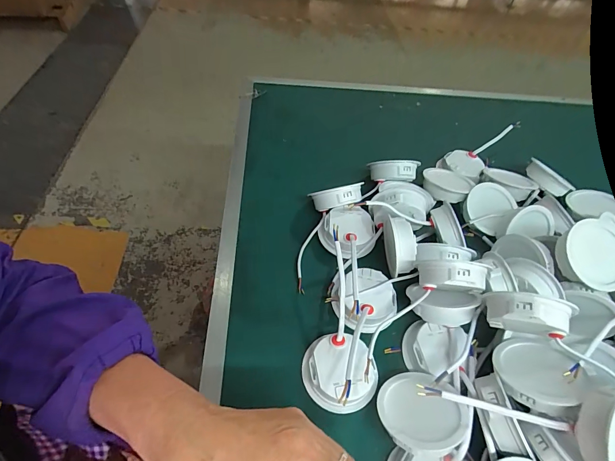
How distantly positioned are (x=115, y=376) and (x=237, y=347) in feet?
0.436

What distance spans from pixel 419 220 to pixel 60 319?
0.356 metres

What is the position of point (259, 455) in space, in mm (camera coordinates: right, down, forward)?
(-24, 113, 171)

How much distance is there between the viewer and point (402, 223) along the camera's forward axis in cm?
37.3

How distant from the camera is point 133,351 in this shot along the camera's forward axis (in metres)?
0.238

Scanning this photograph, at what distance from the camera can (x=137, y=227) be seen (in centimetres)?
135.2

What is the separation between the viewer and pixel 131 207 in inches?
55.98

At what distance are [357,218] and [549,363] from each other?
0.765ft

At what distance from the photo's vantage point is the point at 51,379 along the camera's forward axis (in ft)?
0.728

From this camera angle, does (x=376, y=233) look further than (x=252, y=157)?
No

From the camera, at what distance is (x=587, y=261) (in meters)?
0.338

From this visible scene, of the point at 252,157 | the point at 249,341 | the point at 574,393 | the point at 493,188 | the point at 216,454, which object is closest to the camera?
the point at 216,454

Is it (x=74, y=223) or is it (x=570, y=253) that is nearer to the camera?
(x=570, y=253)

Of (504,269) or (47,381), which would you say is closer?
(47,381)

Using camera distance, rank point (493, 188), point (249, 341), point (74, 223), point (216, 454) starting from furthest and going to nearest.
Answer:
point (74, 223)
point (493, 188)
point (249, 341)
point (216, 454)

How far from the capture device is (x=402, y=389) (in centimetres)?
31.0

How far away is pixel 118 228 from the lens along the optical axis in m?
1.333

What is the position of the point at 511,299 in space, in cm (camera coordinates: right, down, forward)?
(17.3, 5.9, 28.9)

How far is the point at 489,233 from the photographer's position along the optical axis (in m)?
0.436

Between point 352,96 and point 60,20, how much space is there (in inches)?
91.04

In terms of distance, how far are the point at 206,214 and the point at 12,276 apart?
3.876ft

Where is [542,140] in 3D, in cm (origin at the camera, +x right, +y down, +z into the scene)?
(48.4, -18.5, 70.1)

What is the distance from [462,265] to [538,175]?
0.948ft
